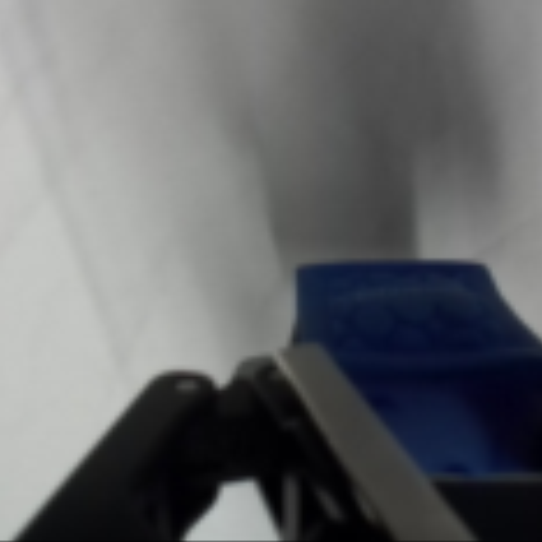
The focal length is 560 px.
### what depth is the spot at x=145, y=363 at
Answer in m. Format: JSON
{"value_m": 0.269}

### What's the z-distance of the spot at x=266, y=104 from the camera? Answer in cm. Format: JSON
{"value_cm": 22.0}

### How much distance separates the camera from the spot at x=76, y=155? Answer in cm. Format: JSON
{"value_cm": 23.7}

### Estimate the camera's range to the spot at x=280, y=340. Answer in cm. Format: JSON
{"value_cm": 25.6}

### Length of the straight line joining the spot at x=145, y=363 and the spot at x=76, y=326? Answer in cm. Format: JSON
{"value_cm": 3.7}

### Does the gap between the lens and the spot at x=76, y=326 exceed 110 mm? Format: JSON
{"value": true}

